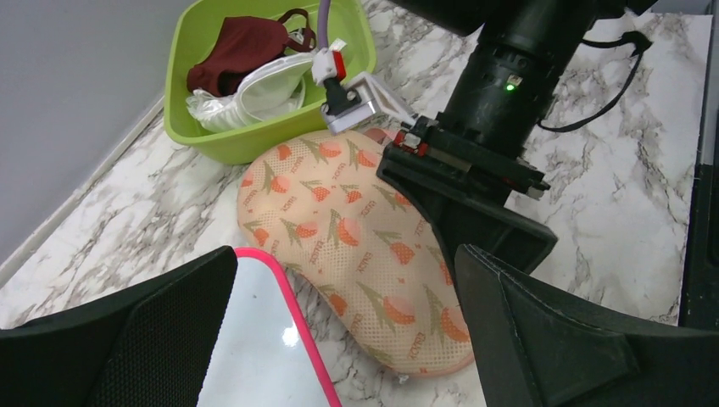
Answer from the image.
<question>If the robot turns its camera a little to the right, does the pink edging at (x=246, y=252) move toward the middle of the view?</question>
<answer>no</answer>
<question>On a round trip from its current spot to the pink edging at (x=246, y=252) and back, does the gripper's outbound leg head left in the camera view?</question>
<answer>yes</answer>
